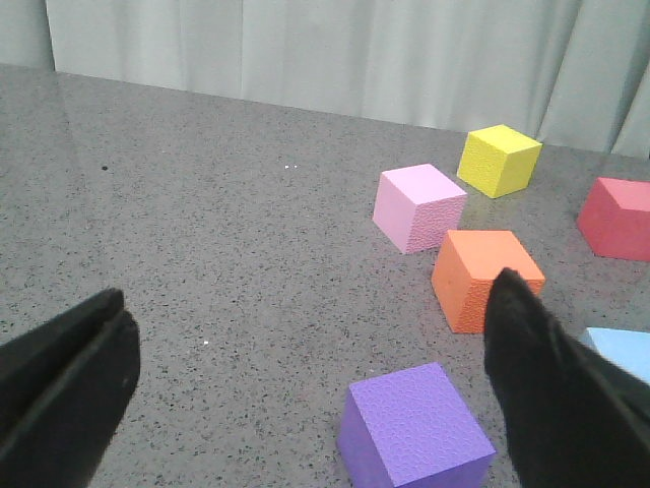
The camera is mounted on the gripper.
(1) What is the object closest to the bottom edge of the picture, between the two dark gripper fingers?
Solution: It is a purple block.
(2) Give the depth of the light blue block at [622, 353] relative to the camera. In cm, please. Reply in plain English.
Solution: As far as I can tell, the light blue block at [622, 353] is 32.8 cm from the camera.
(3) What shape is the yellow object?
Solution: A cube
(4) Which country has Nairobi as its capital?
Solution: Nairobi is the capital of Kenya.
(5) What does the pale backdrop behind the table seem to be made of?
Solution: It seems to be made of fabric, like a curtain.
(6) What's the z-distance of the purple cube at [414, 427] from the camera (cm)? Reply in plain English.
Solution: The estimated depth of the purple cube at [414, 427] from the camera is 26.8 cm.
